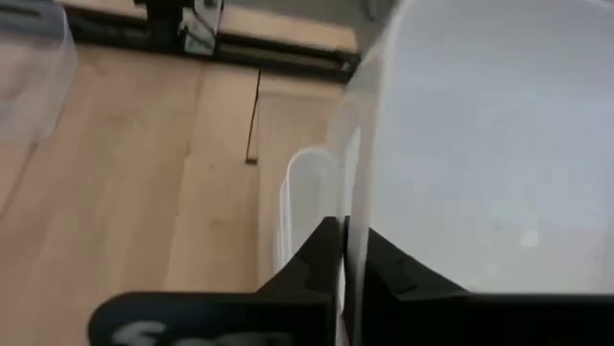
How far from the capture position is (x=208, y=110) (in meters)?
0.516

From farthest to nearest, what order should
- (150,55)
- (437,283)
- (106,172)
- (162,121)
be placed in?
(150,55) → (162,121) → (106,172) → (437,283)

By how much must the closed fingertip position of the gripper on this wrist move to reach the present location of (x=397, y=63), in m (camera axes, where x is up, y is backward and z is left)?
(0.076, -0.050, -0.035)

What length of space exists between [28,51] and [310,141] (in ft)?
1.624

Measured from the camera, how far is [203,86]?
1.770 ft

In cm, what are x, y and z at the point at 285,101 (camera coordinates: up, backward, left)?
(8.8, -36.4, 2.6)

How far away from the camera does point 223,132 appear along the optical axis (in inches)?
19.69

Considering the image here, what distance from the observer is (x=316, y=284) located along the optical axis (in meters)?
0.061

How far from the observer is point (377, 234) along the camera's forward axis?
0.087 m

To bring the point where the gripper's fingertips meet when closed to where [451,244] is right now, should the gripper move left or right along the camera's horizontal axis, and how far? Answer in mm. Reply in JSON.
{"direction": "right", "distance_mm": 63}

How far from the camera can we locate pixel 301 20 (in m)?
0.700

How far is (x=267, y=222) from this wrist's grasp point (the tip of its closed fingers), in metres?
0.181

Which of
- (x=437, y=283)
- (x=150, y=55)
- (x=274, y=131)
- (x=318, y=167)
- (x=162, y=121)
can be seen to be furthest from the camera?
(x=150, y=55)

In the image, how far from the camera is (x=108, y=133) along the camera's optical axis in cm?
44.9

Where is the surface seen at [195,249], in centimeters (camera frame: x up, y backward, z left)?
(-9.3, -39.7, 14.4)

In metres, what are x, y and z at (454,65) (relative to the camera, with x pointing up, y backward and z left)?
(0.059, -0.164, -0.077)

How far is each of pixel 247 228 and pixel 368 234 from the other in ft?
1.180

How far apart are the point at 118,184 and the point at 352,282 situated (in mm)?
424

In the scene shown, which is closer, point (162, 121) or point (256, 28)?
point (162, 121)

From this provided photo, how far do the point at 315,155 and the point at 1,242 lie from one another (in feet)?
1.275

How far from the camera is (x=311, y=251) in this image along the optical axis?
3.00 inches

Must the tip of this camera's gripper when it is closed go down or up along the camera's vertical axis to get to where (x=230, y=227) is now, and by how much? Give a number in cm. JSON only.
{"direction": "down", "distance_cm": 5.0}

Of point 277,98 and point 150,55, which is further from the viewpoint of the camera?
point 150,55

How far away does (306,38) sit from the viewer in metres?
0.664

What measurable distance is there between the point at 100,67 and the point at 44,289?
0.351 meters

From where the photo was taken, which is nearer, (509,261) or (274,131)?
(509,261)

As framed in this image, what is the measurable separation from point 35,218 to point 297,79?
1.498 feet
